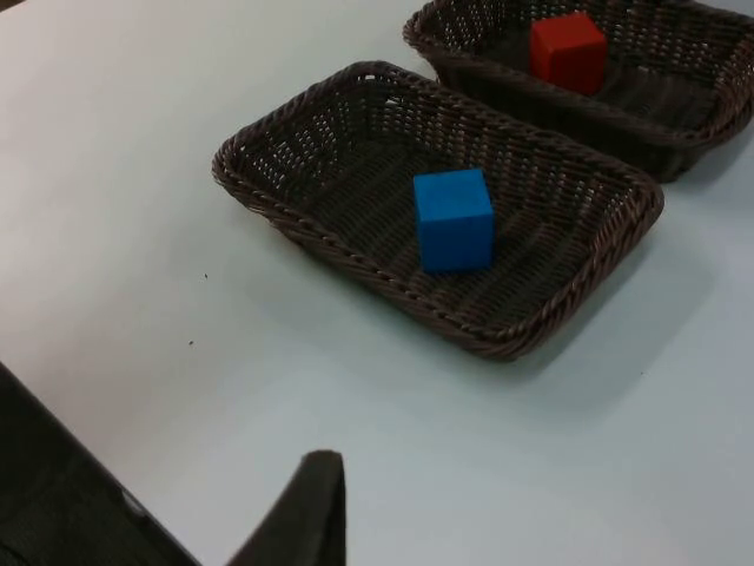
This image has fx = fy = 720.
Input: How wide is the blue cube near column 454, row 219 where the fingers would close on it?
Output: 5.2 centimetres
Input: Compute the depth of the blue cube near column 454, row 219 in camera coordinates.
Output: 47.8 centimetres
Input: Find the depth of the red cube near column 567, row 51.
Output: 59.8 centimetres
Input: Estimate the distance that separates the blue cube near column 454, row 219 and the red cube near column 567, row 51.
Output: 22.1 centimetres
